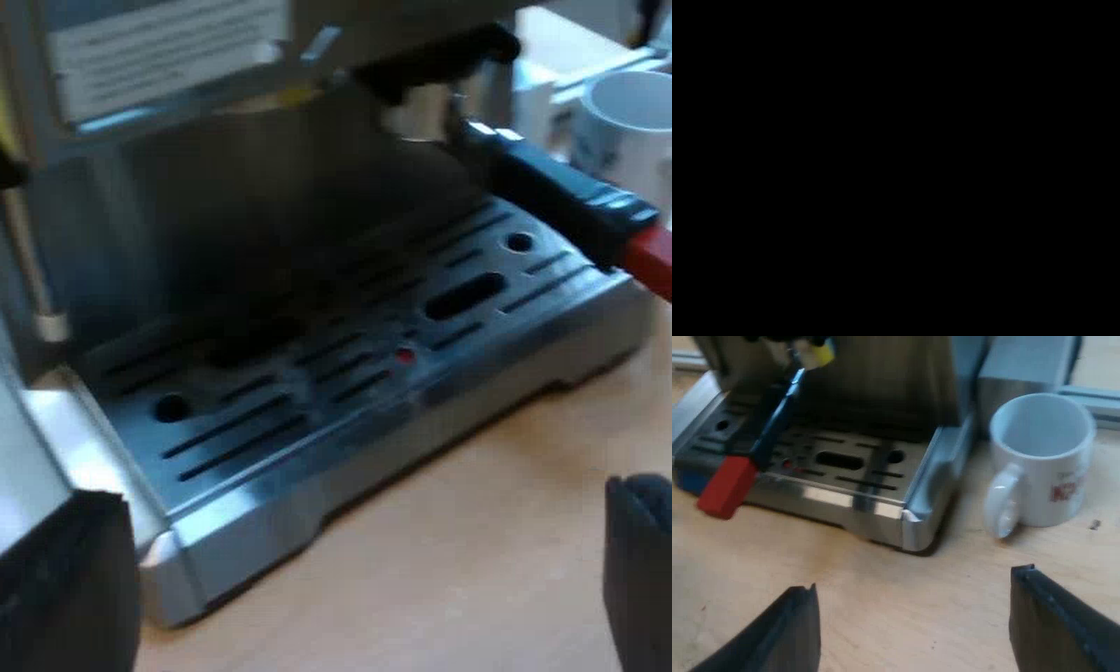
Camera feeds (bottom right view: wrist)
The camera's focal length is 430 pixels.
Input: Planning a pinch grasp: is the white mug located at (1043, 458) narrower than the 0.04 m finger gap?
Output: No.
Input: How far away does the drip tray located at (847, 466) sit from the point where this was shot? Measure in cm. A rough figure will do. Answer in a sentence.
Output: Relative to the camera, the drip tray located at (847, 466) sits at a depth of 44 cm.
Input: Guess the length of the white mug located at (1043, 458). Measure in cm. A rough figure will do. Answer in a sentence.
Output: The estimate for the length of the white mug located at (1043, 458) is 12 cm.
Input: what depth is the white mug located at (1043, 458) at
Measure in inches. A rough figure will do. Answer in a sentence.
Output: The distance from the camera to the white mug located at (1043, 458) is 13 in.
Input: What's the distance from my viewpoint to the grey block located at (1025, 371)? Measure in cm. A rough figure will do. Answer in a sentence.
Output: From the viewpoint of this photo, the grey block located at (1025, 371) is 43 cm away.
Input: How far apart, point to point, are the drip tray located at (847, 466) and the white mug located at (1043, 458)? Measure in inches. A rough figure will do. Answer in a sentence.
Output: A string stretched from the drip tray located at (847, 466) to the white mug located at (1043, 458) would measure 8 in.
